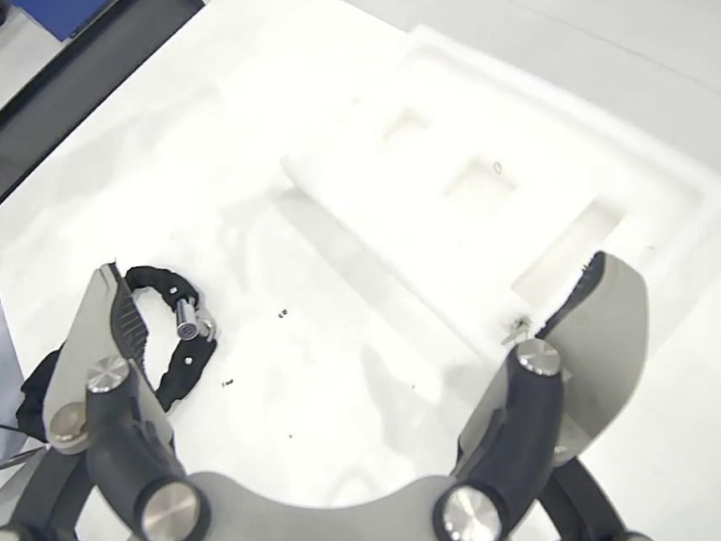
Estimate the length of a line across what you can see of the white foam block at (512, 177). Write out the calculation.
True size ~ 21.3 cm
Edges: (410, 288), (584, 101)
Size in pixels = sqrt((584 - 410)**2 + (288 - 101)**2) = 255 px
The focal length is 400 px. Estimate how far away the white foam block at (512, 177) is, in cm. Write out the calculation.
Depth = focal length * true size / size in pixels = 400 * 21.3 / 255 = 33.4 cm
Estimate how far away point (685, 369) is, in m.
0.261
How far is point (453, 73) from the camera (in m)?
0.375
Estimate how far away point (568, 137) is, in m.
0.319
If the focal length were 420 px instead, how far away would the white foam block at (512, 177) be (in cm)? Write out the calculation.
Depth = focal length * true size / size in pixels = 420 * 21.3 / 255 = 35.1 cm
